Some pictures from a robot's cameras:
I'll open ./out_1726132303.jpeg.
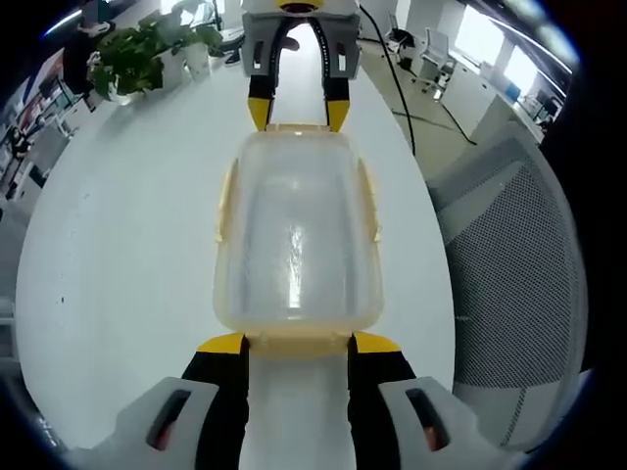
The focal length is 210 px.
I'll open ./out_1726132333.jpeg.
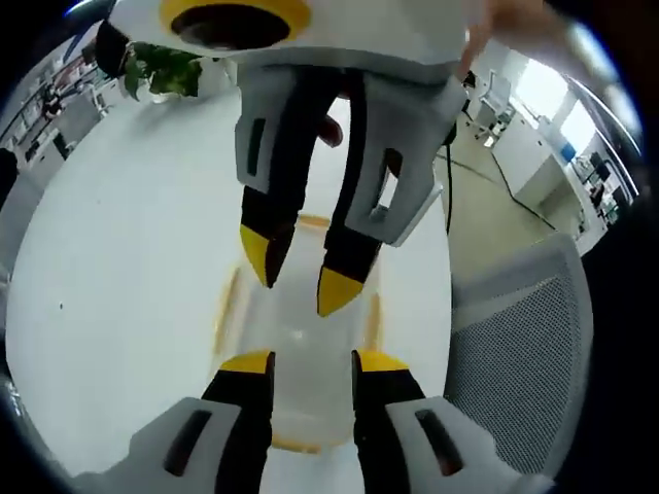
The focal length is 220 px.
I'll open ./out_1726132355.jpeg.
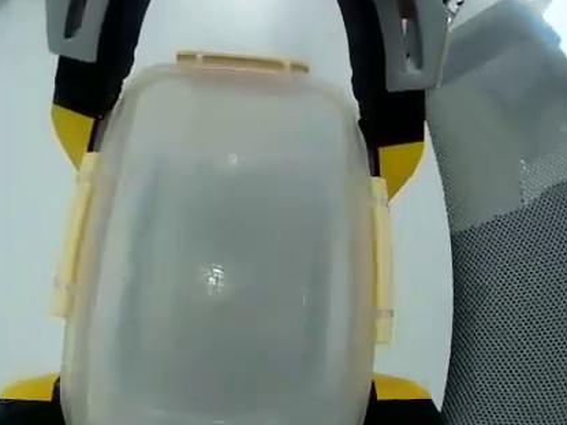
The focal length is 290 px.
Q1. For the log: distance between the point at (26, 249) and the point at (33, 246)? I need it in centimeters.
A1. ~0.6 centimeters

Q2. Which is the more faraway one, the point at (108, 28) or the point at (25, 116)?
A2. The point at (25, 116) is the farther one.

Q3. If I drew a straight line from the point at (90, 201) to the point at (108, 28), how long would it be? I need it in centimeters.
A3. About 6.4 centimeters apart.

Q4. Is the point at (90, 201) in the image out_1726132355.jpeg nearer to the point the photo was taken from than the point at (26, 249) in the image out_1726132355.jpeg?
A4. yep

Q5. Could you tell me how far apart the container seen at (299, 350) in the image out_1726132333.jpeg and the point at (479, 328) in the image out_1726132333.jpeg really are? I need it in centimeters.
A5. Best guess: 22.1 centimeters.

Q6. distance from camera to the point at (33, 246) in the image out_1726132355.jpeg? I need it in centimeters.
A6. The point at (33, 246) in the image out_1726132355.jpeg sits about 13.6 centimeters away.

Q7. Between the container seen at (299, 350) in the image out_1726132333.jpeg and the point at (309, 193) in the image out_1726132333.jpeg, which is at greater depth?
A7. Probably the point at (309, 193) in the image out_1726132333.jpeg.

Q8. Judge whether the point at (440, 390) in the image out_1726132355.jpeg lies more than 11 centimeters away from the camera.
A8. yep

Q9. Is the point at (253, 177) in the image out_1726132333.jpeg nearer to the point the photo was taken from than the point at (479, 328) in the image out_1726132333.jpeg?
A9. yep

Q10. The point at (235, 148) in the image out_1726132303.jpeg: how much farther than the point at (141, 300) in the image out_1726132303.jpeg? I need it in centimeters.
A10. The gap is 9.2 centimeters.

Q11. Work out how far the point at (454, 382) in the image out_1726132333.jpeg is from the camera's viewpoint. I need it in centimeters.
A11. Its depth is about 20.6 centimeters.

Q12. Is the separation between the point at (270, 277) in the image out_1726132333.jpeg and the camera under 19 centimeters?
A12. yep

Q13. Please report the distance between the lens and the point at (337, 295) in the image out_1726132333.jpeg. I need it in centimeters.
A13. Looks like 10.7 centimeters.

